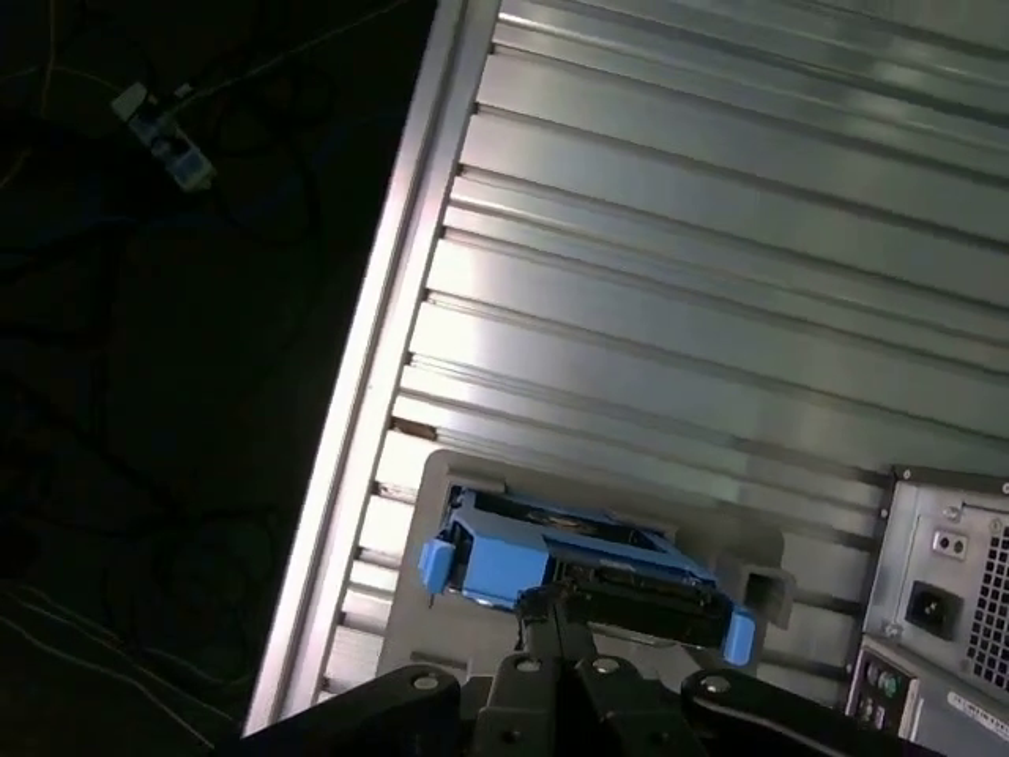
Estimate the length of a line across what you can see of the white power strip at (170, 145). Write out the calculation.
Real span ≈ 23.8 cm
Edge pixels: (123, 91), (207, 187)
Span in the image = √((207 − 123)² + (187 − 91)²) = 128 px
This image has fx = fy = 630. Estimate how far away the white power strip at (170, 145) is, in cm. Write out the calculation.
Depth = focal length × real span / span in the image = 630 × 23.8 / 128 = 117.1 cm
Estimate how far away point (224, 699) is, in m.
1.17
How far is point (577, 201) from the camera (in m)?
0.38
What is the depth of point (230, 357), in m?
1.18
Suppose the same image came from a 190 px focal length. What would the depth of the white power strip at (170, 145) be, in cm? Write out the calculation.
Depth = focal length × real span / span in the image = 190 × 23.8 / 128 = 35.3 cm
